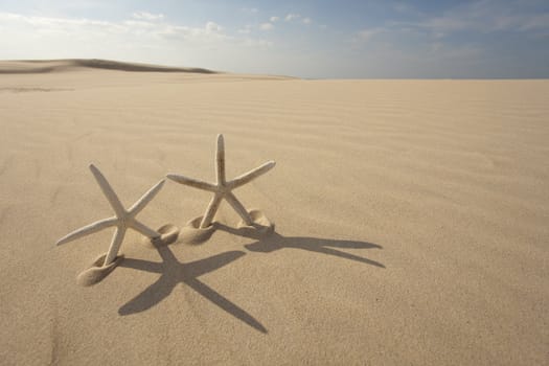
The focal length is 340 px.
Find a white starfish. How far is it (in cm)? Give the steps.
Pixel: (118, 219)
Edge pixels: (56, 244), (164, 180)
Size in pixels = √((164 − 56)² + (244 − 180)²) = 126 px
Actual size ≈ 10.0 cm
Depth = focal length × actual size / size in pixels = 340 × 10.0 / 126 = 27.0 cm
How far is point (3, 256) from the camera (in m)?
0.285
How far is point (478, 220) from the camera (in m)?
0.310
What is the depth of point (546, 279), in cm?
24.5
